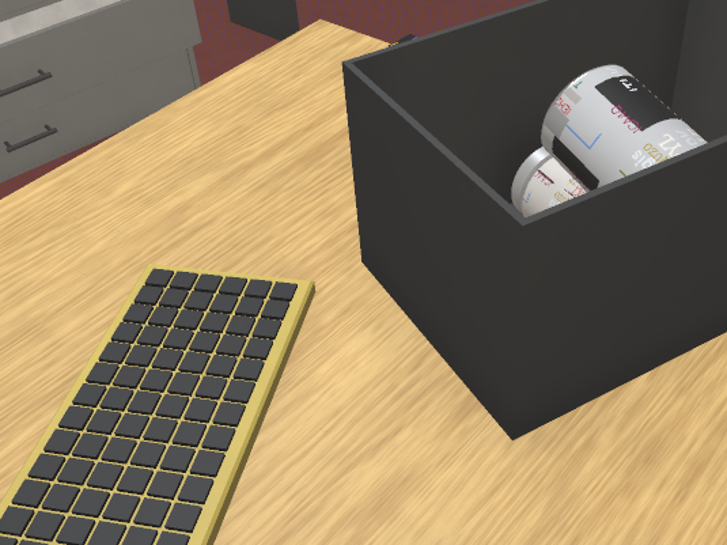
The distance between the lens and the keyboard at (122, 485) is 21.7 inches.
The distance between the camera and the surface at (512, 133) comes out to 27.7 inches.
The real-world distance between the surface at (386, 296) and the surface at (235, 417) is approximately 6.1 inches.
